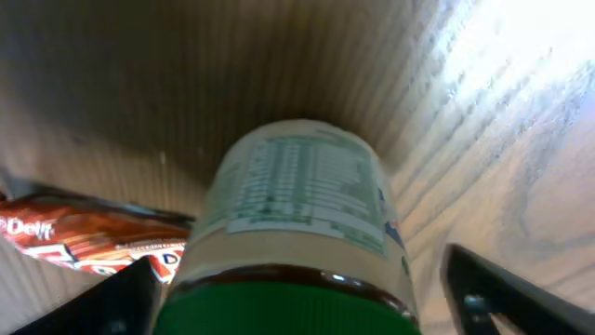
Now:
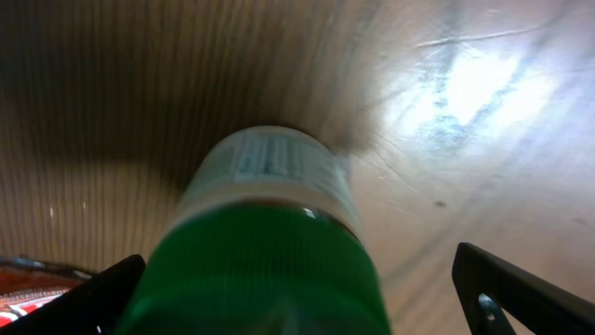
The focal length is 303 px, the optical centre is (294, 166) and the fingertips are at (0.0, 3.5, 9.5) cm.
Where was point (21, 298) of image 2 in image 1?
[142, 248]
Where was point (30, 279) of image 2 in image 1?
[144, 228]
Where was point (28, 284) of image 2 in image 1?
[145, 234]
